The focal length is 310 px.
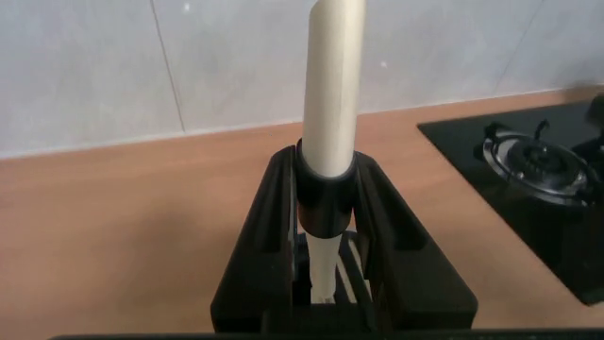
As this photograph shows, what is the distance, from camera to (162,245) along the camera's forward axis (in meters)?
0.424

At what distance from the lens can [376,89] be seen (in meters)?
0.669

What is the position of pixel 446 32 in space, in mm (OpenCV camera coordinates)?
(305, -288, 629)

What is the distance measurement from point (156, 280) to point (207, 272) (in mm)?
62

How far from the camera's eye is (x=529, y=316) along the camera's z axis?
0.395 metres

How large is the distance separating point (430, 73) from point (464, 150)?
0.695ft

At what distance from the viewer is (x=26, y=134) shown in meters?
0.554

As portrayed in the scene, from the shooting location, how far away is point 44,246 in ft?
1.335

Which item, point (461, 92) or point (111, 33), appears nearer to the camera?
point (111, 33)

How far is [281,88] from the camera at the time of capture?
62.8 centimetres

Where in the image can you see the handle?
(332, 90)

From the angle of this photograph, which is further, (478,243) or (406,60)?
(406,60)

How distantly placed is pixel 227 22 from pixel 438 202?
0.463m

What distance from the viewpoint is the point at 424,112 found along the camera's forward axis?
2.352ft

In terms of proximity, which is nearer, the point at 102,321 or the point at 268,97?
the point at 102,321

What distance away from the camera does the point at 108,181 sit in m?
0.499

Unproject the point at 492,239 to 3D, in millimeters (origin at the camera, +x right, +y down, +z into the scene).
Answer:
(295, 102, 465)
